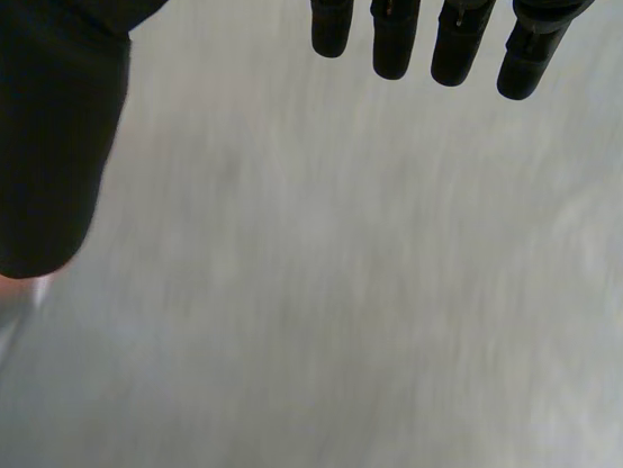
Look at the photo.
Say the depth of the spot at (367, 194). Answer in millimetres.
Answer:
712
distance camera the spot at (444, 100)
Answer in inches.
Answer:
26.9
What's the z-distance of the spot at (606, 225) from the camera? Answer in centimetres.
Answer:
85.1
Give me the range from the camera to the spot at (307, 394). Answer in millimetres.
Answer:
837
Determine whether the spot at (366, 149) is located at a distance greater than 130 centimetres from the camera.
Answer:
No
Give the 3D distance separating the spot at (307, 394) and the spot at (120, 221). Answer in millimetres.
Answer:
463
